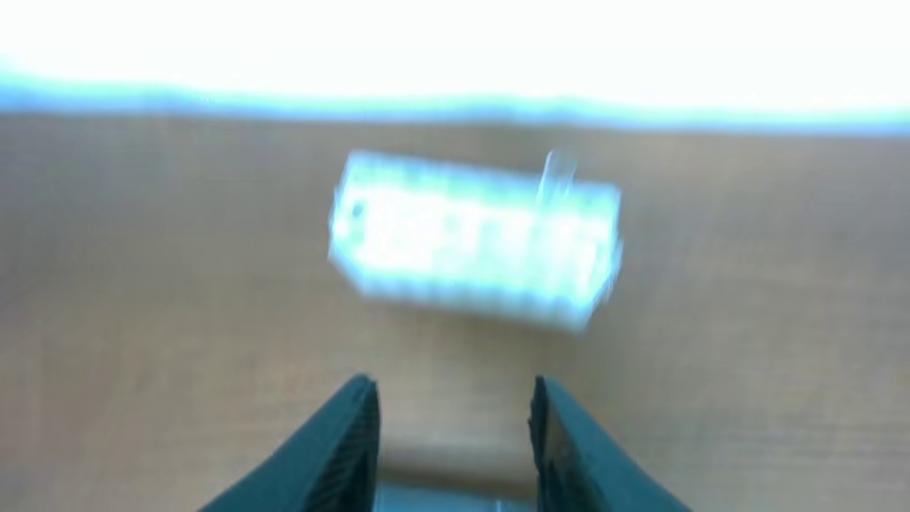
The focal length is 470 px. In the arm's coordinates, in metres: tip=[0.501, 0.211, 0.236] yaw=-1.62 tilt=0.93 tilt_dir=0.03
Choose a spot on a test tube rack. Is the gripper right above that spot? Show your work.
Test tube rack: pixel (477, 263)
Where the gripper would land: (486, 452)
Error right in the picture ≈ -0.003 m
Error up in the picture ≈ 0.109 m
Picture right, in the arm's axes = (cos(yaw), sin(yaw)) = (cos(-1.62), sin(-1.62)) = (-0.049, -0.999)
Picture up, in the arm's axes = (-sin(yaw), cos(yaw)) = (0.999, -0.049)
Move = error right × picture right + error up × picture up = -0.003 × (-0.049, -0.999) + 0.109 × (0.999, -0.049) = (0.109, -0.002) m
Goal = tip + move = (0.501, 0.211) + (0.109, -0.002) = (0.610, 0.209) m
Distance to move = √(0.109² + (-0.002)²) = 0.109 m
Lined up (within 0.02 m)? 0.109 ≥ 0.02, so no
